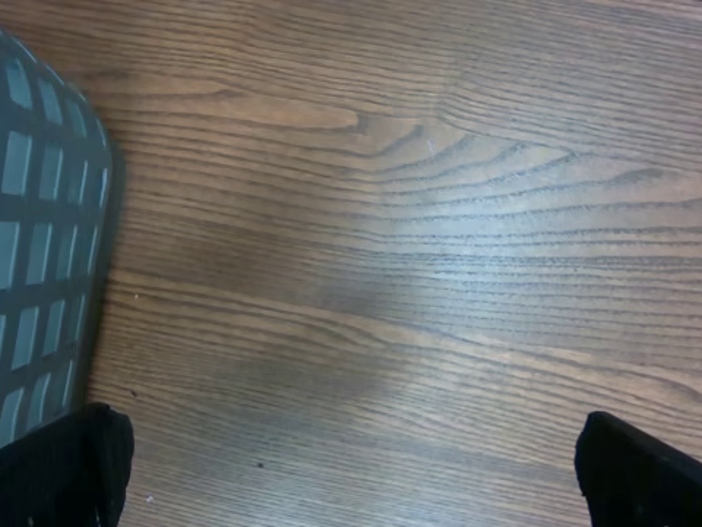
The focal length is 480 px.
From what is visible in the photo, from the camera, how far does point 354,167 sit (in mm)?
291

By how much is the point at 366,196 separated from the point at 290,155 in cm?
5.3

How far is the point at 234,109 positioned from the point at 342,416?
0.20 meters

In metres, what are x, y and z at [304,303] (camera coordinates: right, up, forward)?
(-0.028, -0.025, 0.293)

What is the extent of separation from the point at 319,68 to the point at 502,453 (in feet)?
0.86

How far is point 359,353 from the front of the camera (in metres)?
0.29

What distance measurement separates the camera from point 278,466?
29.7cm

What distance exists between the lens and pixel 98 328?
296 mm

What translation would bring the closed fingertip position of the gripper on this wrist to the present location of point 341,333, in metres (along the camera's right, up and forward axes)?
(-0.004, -0.009, 0.198)

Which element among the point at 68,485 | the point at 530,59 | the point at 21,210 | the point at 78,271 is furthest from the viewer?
the point at 530,59

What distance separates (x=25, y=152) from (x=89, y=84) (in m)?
0.14

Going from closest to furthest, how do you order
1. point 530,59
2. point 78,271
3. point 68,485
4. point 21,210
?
point 68,485
point 21,210
point 78,271
point 530,59

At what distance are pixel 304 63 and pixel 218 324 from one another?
0.17m

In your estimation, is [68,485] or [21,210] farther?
[21,210]

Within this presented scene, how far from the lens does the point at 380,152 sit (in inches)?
11.43

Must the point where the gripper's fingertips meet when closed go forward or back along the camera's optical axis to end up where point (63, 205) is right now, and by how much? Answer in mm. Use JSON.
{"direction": "forward", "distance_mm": 115}

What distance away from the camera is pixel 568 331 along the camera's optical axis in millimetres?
291

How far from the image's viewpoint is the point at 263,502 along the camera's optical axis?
0.976 feet

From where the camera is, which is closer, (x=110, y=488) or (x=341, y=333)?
(x=110, y=488)

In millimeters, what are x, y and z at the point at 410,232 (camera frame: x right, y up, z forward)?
(36, 19, 291)

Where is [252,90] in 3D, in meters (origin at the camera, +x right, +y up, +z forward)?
(-0.061, 0.106, 0.291)

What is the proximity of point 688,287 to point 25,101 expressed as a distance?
355 mm

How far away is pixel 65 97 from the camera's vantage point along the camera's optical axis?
21.4 centimetres

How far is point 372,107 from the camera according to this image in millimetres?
290

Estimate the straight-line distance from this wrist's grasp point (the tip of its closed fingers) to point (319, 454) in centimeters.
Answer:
21.9

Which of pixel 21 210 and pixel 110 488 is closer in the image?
pixel 110 488

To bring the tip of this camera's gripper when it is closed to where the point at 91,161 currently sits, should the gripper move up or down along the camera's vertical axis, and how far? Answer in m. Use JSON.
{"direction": "up", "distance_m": 0.084}
